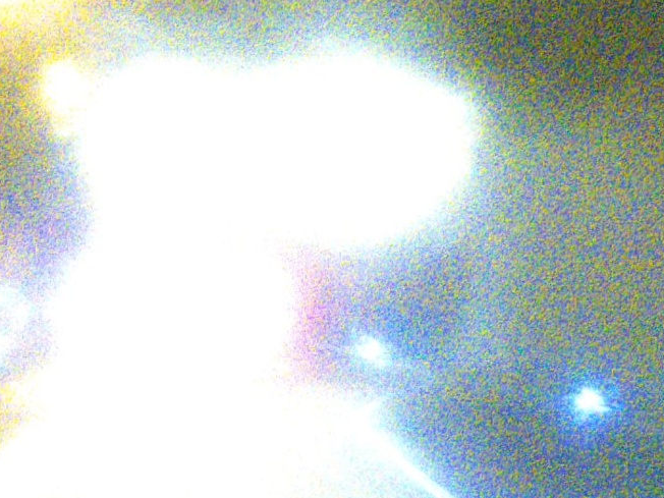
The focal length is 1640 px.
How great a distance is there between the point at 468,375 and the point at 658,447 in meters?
20.4

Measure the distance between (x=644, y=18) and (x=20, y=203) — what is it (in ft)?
65.1

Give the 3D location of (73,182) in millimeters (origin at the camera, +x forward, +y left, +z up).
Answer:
(37522, 5930, 1452)

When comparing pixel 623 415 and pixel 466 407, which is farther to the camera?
pixel 466 407

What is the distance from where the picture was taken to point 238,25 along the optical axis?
124 ft

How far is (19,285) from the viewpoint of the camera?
37.4 meters

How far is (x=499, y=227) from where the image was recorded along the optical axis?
3813cm

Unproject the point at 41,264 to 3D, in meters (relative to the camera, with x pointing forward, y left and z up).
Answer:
(37.31, 6.64, -0.32)

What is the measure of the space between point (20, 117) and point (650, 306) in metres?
17.3

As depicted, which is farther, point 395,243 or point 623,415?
point 395,243

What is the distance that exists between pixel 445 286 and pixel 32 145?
10010 millimetres

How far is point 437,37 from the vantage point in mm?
38016

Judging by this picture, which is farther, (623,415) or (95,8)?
(95,8)

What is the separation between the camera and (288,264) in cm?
3810

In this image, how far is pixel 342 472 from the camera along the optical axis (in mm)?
37842

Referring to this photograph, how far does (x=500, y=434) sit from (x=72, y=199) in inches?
437

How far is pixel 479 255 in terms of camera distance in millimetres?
38258

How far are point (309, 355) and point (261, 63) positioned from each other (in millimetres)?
6510

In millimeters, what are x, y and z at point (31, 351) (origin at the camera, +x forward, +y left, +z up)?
(37235, 6881, -2234)

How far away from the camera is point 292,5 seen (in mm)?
37817

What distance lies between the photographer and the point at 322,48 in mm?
37932
